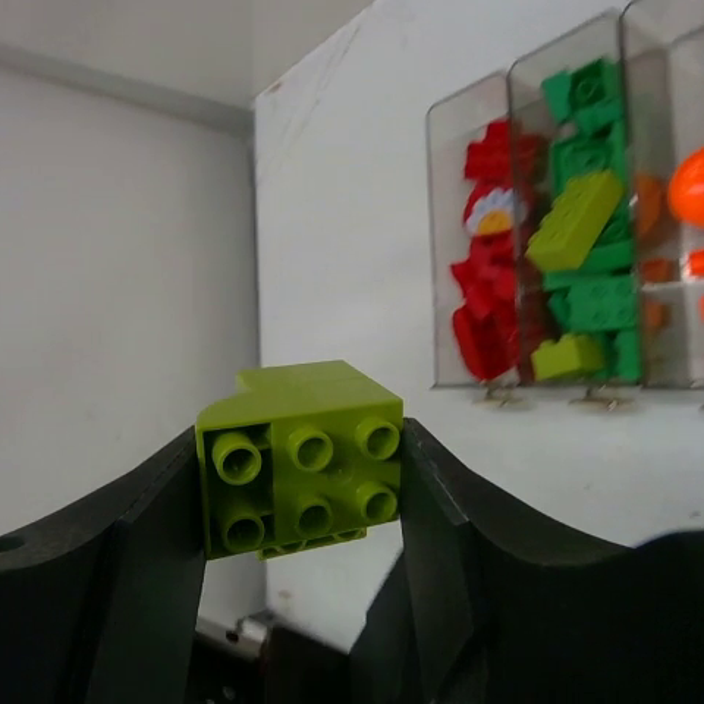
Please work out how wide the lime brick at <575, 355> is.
2.6 centimetres.
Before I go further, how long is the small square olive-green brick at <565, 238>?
7.1 centimetres.
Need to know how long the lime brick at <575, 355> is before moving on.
4.3 centimetres.
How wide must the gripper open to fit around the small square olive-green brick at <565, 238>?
3.4 centimetres.
